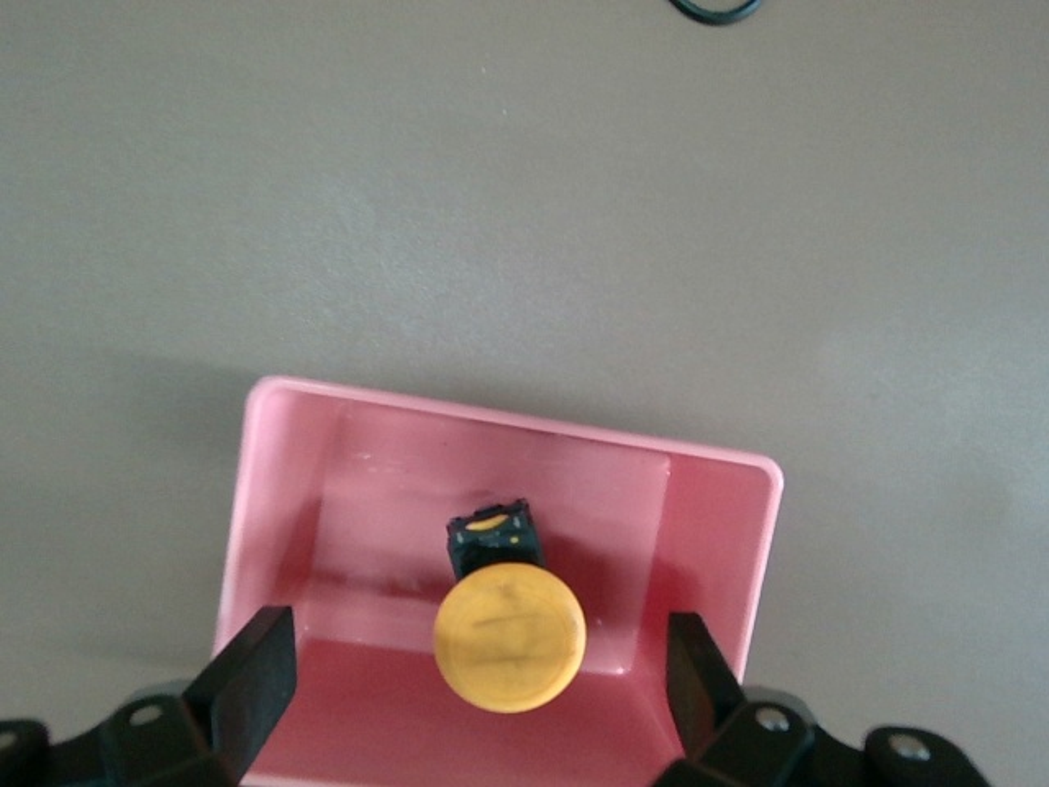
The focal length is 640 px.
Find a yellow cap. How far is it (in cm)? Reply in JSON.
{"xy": [512, 623], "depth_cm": 15.9}
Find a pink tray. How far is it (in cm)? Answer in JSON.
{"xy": [653, 525], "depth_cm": 24.6}
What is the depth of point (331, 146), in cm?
22.5
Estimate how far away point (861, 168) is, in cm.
24.5
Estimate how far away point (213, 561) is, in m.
0.231
